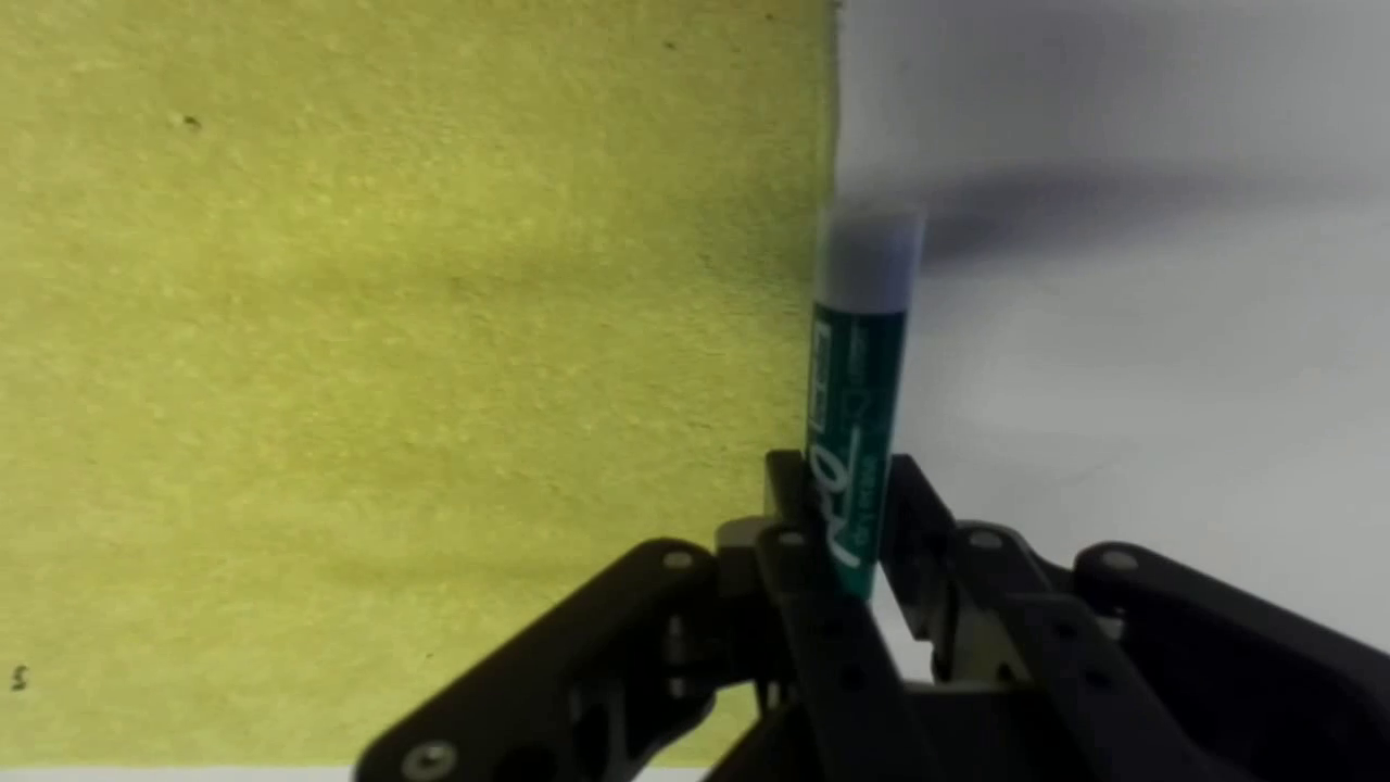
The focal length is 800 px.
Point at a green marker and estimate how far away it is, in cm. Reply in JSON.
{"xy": [871, 240], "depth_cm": 13.4}
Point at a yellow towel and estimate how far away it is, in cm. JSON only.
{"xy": [407, 229], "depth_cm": 21.4}
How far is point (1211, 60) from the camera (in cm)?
18.7
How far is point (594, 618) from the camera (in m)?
0.11
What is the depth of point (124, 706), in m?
0.30
